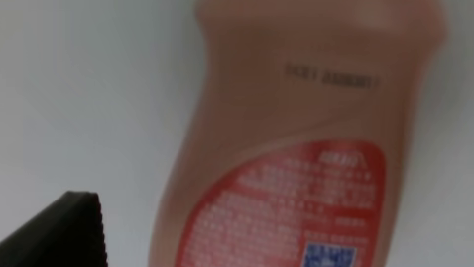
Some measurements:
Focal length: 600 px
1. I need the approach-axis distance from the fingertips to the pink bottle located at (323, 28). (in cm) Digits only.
0.6
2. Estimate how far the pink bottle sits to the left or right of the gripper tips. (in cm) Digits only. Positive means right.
0.5
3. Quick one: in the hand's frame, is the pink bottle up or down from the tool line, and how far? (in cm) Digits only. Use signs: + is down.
-3.7
